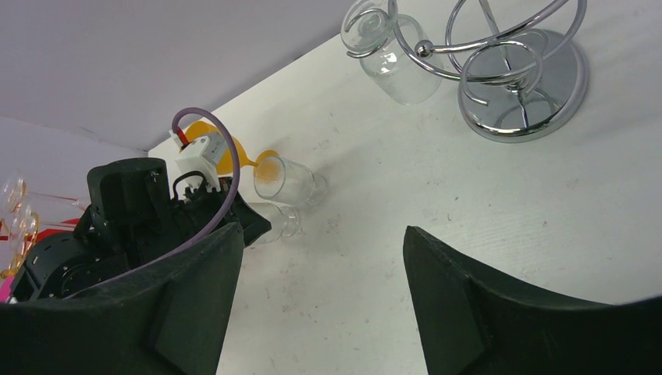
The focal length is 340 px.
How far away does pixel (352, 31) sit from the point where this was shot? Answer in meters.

The range from the camera to pixel (352, 31) is 0.303 meters.

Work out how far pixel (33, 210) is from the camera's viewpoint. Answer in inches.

In camera coordinates, pixel (33, 210) has a depth of 17.2 inches.

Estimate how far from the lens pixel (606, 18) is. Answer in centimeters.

The estimated depth of pixel (606, 18) from the camera is 39.6 centimeters.

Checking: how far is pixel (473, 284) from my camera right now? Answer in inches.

The distance from the camera to pixel (473, 284) is 3.2 inches.

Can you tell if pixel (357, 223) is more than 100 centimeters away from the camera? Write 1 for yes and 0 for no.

0

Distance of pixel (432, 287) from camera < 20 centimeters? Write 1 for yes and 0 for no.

1

